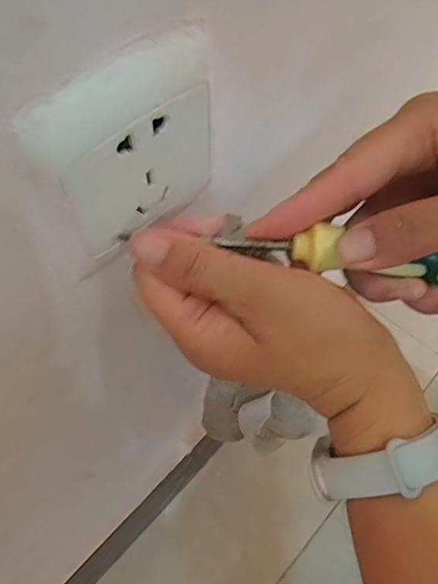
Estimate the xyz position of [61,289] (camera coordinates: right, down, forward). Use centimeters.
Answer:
(-6.9, -0.1, 21.0)

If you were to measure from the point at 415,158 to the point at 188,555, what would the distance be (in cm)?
54.4

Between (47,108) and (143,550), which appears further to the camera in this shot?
(143,550)

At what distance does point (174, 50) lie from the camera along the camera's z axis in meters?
0.170

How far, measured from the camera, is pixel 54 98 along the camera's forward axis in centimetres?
14.9

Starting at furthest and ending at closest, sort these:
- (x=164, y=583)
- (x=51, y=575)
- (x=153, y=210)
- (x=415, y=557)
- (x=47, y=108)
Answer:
(x=164, y=583), (x=51, y=575), (x=153, y=210), (x=415, y=557), (x=47, y=108)

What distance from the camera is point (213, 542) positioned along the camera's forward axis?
0.578m

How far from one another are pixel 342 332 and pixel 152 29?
0.421 feet

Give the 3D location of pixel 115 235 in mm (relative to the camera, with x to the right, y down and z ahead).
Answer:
(-43, -24, 202)

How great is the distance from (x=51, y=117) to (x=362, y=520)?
0.187m

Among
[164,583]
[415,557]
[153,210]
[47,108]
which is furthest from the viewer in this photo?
[164,583]

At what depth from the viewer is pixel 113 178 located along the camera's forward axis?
182 millimetres

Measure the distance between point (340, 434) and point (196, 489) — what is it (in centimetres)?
45.4

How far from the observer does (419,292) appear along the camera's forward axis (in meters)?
0.201

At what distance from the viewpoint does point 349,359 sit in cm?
18.4

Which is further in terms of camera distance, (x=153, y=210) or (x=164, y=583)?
(x=164, y=583)

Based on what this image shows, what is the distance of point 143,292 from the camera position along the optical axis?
20.3 cm

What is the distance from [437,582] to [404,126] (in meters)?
0.166

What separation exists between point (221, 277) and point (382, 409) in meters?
0.081

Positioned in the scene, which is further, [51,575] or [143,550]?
[143,550]

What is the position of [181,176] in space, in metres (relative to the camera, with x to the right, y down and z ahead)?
(-0.016, -0.051, 0.212)

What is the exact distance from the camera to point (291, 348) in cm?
18.0

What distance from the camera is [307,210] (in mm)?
194
